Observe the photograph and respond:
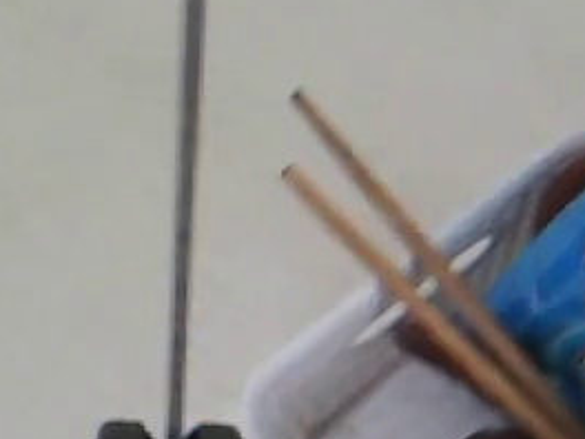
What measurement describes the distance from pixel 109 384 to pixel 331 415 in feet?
0.264

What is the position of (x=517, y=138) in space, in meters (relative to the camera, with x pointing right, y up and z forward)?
(0.081, 0.029, 0.416)

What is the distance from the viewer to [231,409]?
1.273 feet

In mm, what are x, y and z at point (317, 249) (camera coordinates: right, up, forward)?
(9, -11, 406)

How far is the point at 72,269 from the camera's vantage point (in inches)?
16.07

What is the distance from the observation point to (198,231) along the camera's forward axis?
41.0 centimetres

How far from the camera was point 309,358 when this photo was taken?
380 mm

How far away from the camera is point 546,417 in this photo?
12.99 inches

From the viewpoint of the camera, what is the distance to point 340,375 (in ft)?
1.258

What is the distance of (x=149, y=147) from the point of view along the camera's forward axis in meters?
0.423

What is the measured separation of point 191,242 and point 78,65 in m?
0.091

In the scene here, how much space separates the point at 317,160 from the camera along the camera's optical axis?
1.369ft

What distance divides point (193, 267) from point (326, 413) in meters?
0.073

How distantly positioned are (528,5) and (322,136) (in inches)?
3.68

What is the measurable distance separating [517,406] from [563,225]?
56 millimetres

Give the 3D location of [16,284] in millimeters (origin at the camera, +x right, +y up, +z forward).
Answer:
(-105, -25, 407)

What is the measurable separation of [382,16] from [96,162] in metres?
0.125

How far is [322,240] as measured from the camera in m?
0.406
